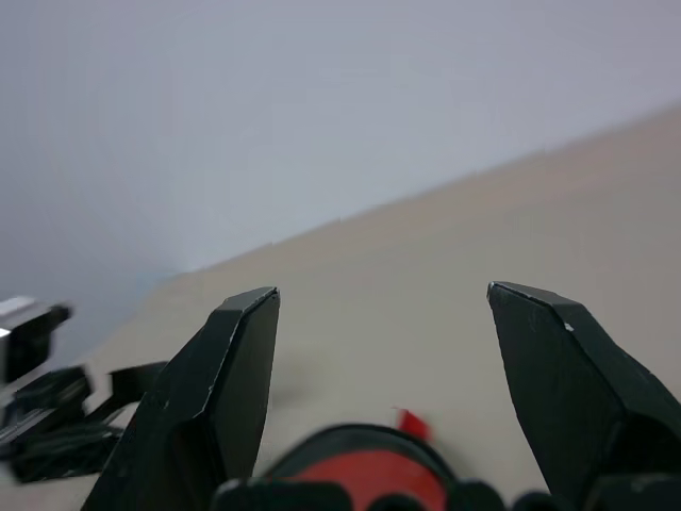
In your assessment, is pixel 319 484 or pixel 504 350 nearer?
pixel 319 484

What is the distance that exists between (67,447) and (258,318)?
218 millimetres

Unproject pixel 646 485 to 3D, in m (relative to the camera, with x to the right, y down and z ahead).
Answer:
(0.036, 0.027, 0.048)

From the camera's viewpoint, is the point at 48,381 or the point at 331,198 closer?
the point at 48,381

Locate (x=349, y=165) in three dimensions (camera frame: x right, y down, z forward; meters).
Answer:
(0.025, -0.152, 0.708)

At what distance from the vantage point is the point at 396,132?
660 millimetres

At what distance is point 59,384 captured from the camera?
9.97 inches

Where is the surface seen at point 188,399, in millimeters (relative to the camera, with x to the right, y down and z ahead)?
(-21, 21, 61)

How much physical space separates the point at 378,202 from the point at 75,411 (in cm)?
56.0

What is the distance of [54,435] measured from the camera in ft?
0.768

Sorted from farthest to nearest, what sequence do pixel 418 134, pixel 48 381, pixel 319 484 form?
1. pixel 418 134
2. pixel 48 381
3. pixel 319 484

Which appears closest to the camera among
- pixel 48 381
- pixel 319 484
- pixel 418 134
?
pixel 319 484

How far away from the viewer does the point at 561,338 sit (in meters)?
0.071

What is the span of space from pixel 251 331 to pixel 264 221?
0.735 meters

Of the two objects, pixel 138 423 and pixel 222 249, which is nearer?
pixel 138 423

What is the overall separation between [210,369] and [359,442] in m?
0.221

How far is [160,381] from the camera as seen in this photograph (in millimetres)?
63

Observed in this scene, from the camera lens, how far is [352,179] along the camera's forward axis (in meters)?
0.719

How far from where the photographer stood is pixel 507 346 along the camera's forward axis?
0.092 meters

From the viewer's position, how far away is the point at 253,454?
0.257 feet

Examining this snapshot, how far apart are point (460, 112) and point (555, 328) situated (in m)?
0.610

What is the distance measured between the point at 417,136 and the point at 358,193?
0.139 meters

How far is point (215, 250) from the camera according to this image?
85.1 centimetres
